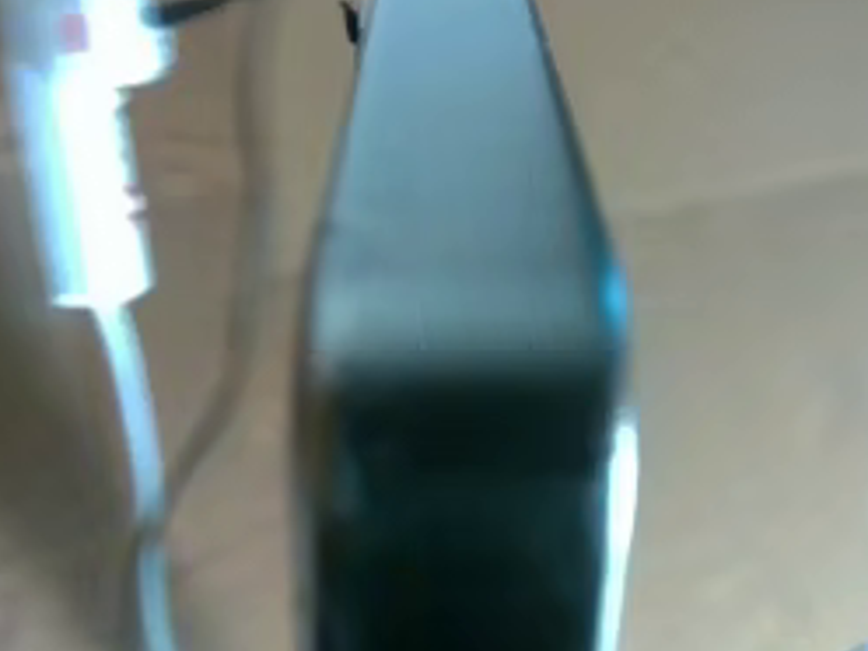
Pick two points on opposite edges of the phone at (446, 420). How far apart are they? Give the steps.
True size ≈ 1.4 cm
Edges: (297, 415), (616, 426)
Size in pixels = √((616 - 297)² + (426 - 415)²) = 319 px
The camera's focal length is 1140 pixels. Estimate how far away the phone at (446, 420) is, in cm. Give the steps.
Distance = focal length · true size / size in pixels = 1140 · 1.4 / 319 = 5.0 cm
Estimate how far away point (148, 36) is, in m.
0.548
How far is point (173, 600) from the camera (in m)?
0.625
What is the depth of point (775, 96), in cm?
92.3
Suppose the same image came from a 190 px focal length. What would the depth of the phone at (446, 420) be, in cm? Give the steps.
Distance = focal length · true size / size in pixels = 190 · 1.4 / 319 = 0.8 cm
